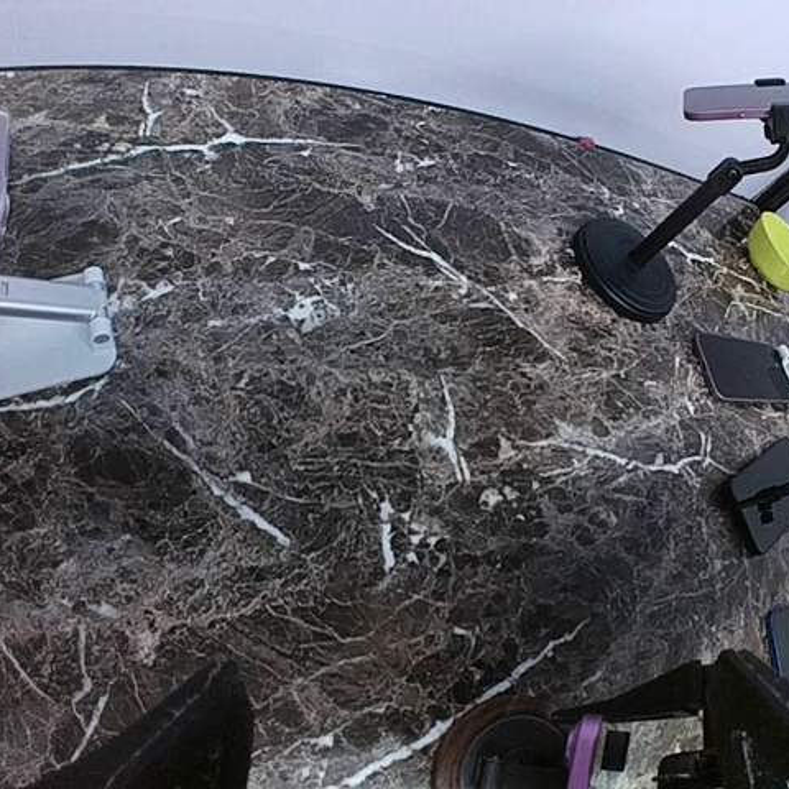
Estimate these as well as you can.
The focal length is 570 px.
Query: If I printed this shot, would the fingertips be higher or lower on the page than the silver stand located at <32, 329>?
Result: lower
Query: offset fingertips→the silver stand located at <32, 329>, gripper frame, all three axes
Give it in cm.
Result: 23.1 centimeters to the left, 2.5 centimeters up, 16.1 centimeters forward
